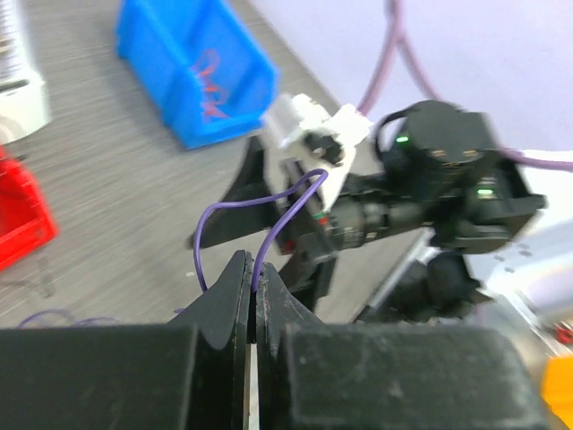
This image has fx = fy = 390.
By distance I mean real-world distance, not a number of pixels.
What is the distance between the point at [435, 282] and the point at [76, 121], measured point to point? A rough figure will do. Say it as you would aloud.
twenty-one inches

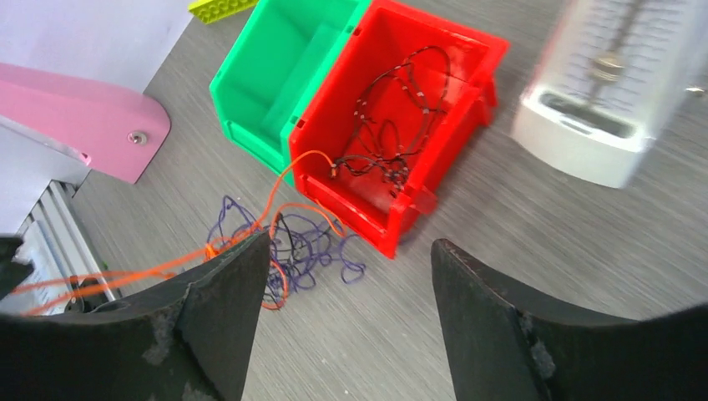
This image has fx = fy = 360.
What is the distance between the point at [88, 261] and the point at [376, 149], measured point to point? A rough figure will do. Say it as you would aloud.
eighteen inches

